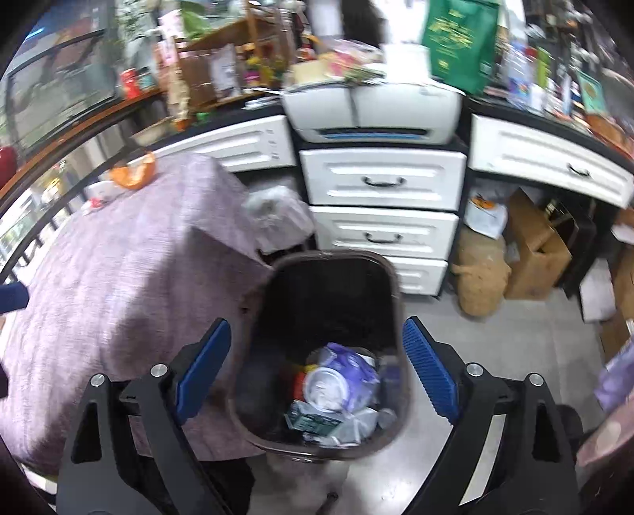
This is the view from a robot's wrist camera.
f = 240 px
For my depth test, please say which of point (197, 353) and point (305, 175) is the farther object. It would be point (305, 175).
How far does the trash at (337, 392) sit from the bin at (370, 297)? A rough figure will do. Roughly 8 inches.
Which is farther from the spot the photo was taken from, the trash at (337, 392) or point (192, 170)? the trash at (337, 392)
From point (287, 433), how far is point (192, 170)? A rough figure will do. About 19 inches, straight-line.
